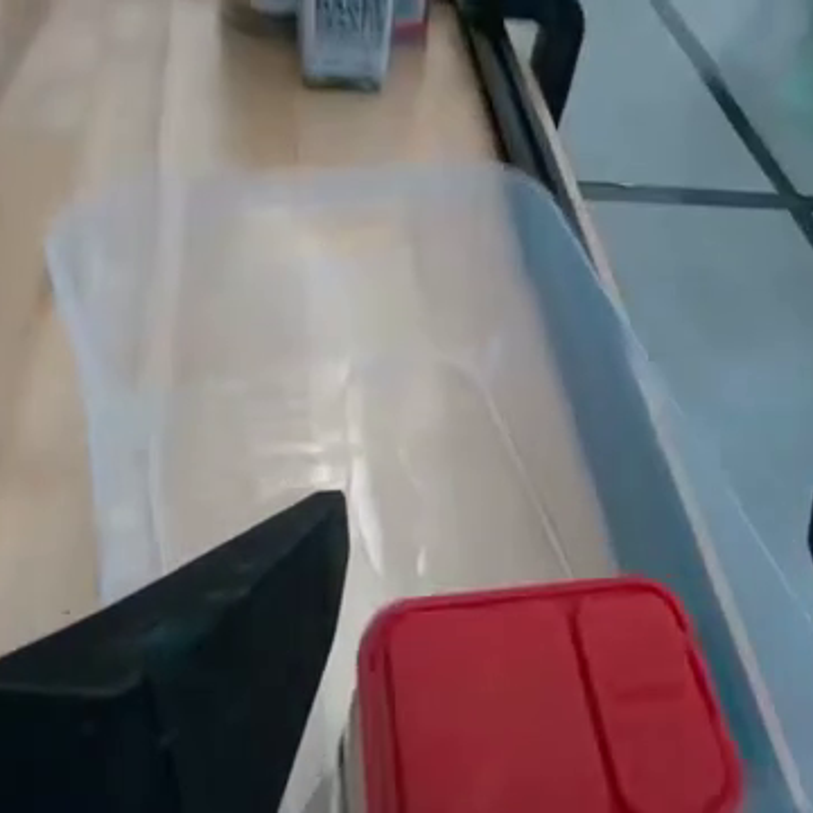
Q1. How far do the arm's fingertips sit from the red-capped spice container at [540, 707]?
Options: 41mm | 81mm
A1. 41mm

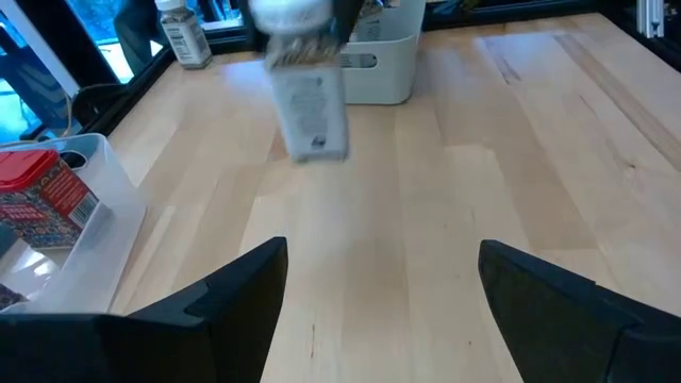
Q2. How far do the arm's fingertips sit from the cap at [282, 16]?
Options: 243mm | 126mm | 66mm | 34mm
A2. 126mm

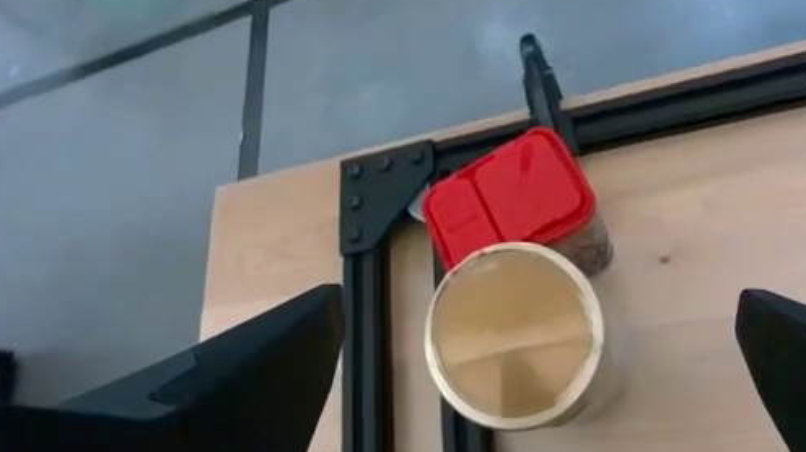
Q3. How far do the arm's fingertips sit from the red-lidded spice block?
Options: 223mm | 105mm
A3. 105mm

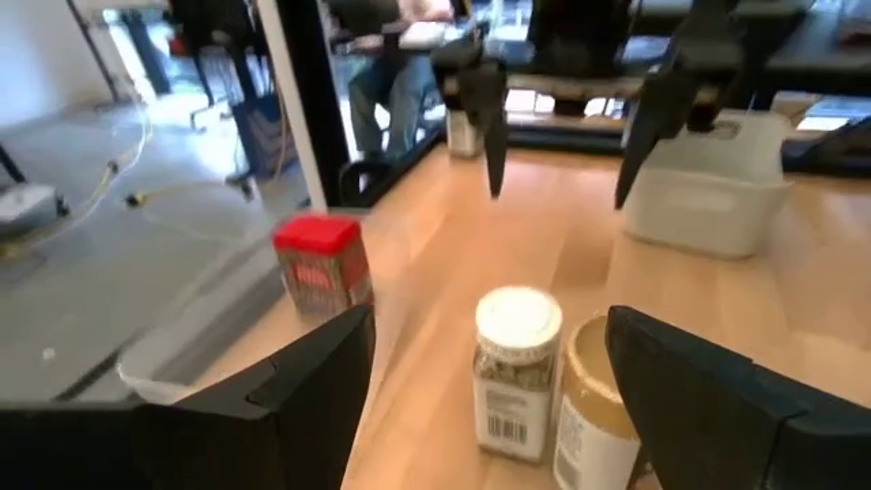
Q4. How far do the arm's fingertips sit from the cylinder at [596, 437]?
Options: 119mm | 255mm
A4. 119mm

